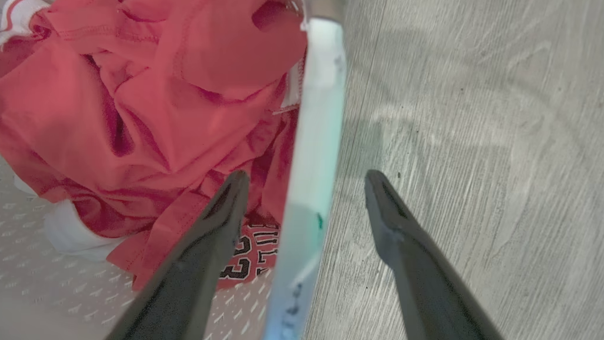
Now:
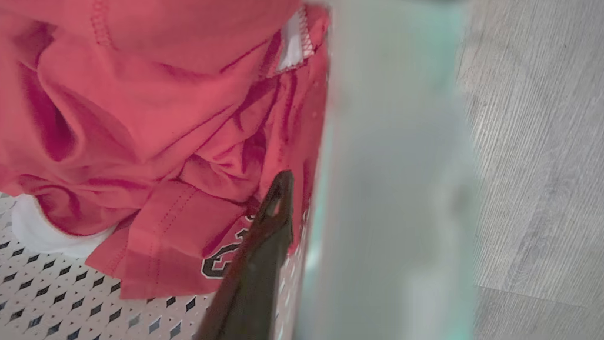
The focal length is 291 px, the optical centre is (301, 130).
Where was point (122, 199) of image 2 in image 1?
moved
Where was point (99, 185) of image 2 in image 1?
moved
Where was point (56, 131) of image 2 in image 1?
moved
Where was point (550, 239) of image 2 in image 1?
out of view
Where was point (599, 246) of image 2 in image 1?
out of view
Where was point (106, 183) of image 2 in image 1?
moved
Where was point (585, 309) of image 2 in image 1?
out of view
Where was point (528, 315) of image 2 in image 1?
out of view
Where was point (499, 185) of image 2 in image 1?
out of view
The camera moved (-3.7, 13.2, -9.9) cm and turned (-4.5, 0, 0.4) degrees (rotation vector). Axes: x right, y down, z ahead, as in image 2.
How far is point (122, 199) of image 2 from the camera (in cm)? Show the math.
Same point in image 1: it moved, so can't triangulate
Estimated depth ~ 16.2 cm
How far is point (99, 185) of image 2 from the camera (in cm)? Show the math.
Same point in image 1: it moved, so can't triangulate
Estimated depth ~ 15.7 cm
